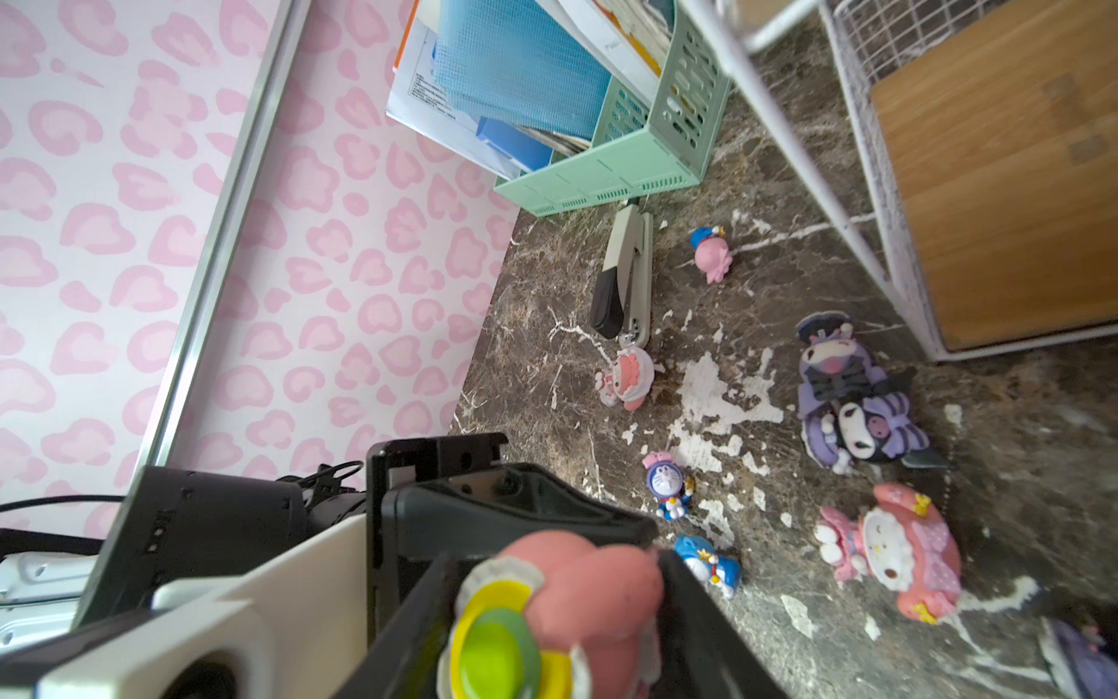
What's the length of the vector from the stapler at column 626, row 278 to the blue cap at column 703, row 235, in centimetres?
8.4
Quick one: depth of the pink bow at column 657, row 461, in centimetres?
33.7
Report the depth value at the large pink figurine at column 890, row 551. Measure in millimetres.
197
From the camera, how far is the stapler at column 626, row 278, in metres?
0.407
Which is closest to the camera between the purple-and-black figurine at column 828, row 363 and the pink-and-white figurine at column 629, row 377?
purple-and-black figurine
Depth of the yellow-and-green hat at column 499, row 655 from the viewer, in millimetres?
69
